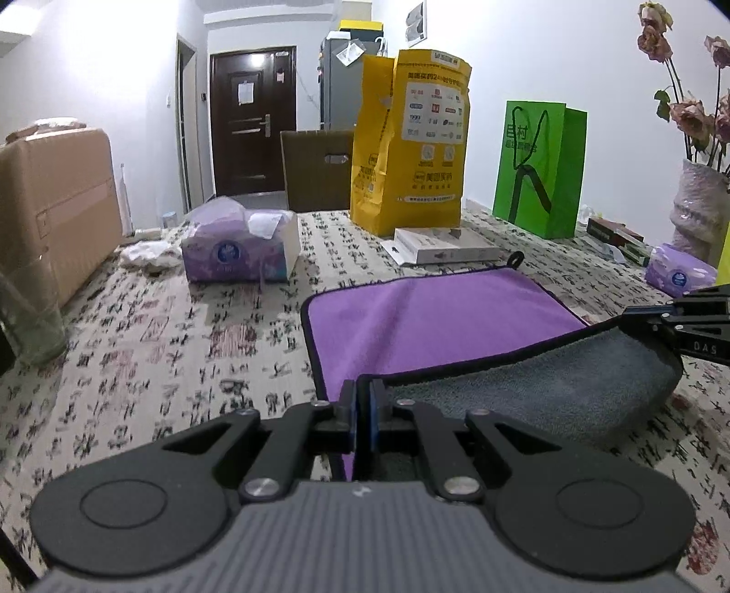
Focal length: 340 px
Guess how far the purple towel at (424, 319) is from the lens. about 12.5 inches
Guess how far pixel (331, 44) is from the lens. about 91.9 inches
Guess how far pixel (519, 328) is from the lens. about 12.1 inches
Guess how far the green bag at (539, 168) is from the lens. about 22.0 inches
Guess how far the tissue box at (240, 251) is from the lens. about 14.6 inches
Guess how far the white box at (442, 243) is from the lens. about 17.8 inches
